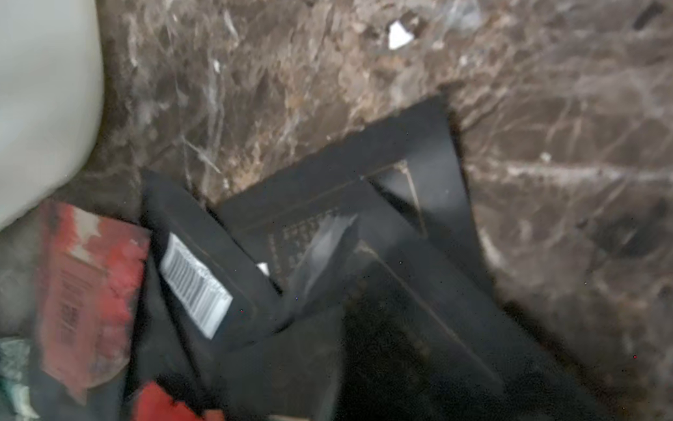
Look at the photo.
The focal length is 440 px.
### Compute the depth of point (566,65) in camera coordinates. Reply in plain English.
From the viewpoint of this photo, point (566,65) is 9.0 cm away.

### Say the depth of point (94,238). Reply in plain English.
In this image, the depth of point (94,238) is roughly 16.6 cm.

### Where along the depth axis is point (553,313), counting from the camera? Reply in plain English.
As far as I can tell, point (553,313) is 9.0 cm from the camera.

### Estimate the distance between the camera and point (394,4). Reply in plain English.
The distance from the camera to point (394,4) is 11.1 cm.

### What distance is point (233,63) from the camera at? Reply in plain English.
Measured from the camera, point (233,63) is 14.2 cm away.

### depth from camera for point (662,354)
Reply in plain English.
From the viewpoint of this photo, point (662,354) is 8.0 cm away.

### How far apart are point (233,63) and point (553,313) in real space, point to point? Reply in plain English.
A straight line from point (233,63) to point (553,313) would be 11.2 cm long.

